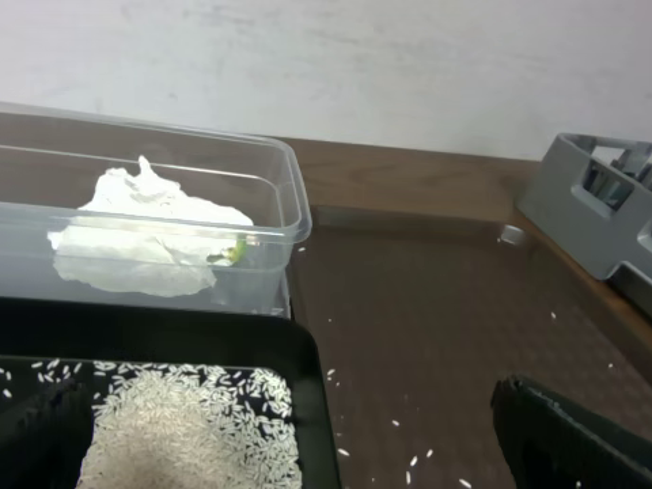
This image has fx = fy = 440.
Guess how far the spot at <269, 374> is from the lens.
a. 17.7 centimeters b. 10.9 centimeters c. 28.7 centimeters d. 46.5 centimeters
c
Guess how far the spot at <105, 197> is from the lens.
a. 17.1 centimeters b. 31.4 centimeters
b
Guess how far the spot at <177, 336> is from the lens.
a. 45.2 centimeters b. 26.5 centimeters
b
